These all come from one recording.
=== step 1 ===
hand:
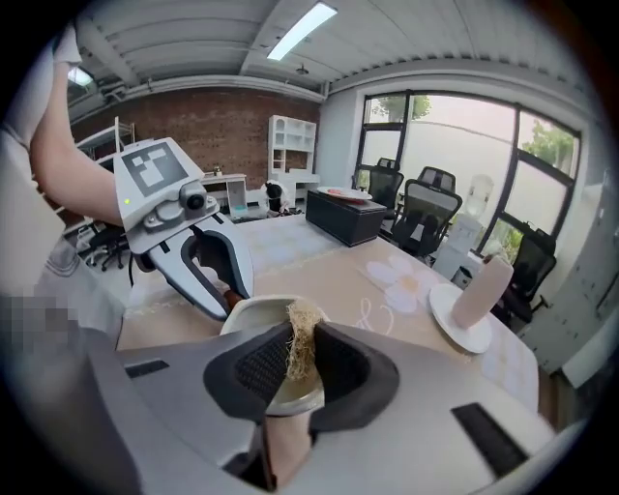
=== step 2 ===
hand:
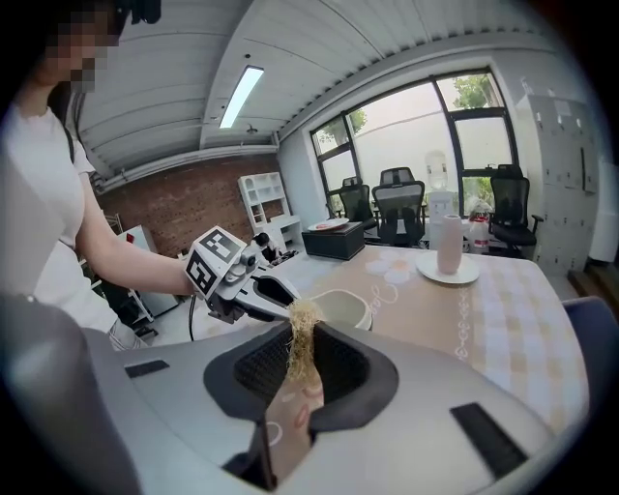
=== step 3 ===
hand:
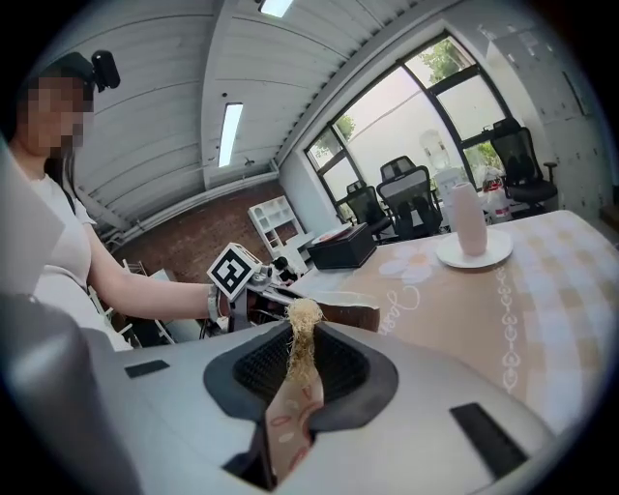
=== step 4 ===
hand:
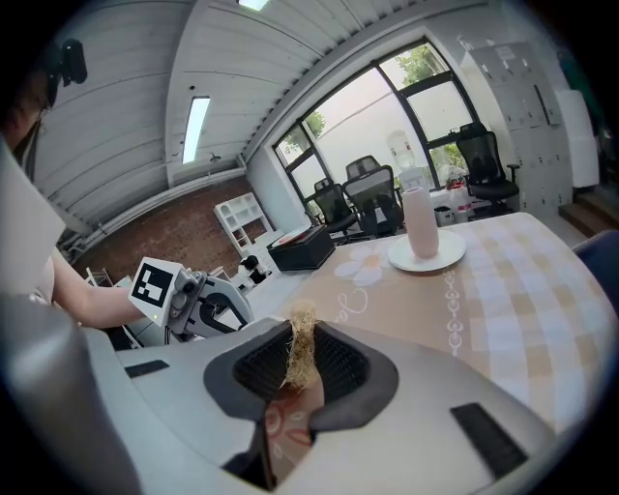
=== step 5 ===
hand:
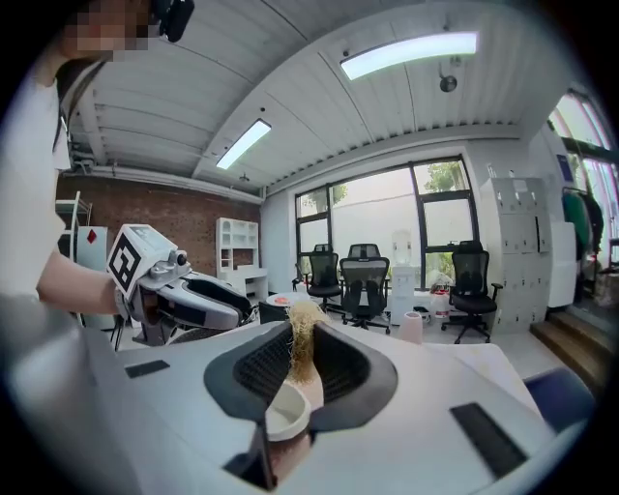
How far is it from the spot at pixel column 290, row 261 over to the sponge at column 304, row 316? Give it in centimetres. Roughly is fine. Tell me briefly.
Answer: Around 320 centimetres, point to point.
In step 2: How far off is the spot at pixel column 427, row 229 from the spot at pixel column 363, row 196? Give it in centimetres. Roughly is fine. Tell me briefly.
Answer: About 112 centimetres, straight-line.
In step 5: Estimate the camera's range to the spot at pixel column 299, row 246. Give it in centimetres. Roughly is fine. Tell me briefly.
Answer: Depth: 348 centimetres.
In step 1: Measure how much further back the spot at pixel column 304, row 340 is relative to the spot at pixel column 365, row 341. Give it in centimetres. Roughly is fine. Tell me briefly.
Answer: Looks like 3 centimetres.
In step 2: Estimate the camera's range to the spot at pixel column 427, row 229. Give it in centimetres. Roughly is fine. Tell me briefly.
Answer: Somewhere near 175 centimetres.
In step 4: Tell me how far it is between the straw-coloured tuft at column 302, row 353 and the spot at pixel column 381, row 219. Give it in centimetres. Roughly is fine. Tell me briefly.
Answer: Looks like 159 centimetres.
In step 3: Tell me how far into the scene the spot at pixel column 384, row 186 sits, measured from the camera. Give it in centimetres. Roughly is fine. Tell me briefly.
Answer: The camera is 125 centimetres from the spot at pixel column 384, row 186.
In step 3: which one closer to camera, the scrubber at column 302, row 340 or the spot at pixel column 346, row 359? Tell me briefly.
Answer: That's the spot at pixel column 346, row 359.
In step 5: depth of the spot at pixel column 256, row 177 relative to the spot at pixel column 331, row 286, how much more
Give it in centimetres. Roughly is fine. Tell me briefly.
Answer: It's 75 centimetres deeper.
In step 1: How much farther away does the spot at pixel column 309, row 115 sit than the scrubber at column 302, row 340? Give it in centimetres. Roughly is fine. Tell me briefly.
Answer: That's about 248 centimetres.
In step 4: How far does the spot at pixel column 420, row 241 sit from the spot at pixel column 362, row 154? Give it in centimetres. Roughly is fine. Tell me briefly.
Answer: Looks like 254 centimetres.
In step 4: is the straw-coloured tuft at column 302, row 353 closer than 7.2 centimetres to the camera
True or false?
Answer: False
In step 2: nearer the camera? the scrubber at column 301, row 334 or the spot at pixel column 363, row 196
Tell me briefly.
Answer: I'd say the scrubber at column 301, row 334.
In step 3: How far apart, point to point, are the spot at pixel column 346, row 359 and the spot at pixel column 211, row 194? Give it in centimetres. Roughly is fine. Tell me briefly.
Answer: Looks like 349 centimetres.
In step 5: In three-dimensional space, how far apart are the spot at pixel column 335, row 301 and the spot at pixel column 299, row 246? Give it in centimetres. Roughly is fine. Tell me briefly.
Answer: 163 centimetres
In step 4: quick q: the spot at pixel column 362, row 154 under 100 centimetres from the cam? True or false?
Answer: False
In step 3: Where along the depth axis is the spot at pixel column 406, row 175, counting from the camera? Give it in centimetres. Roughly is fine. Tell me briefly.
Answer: It's 107 centimetres away.
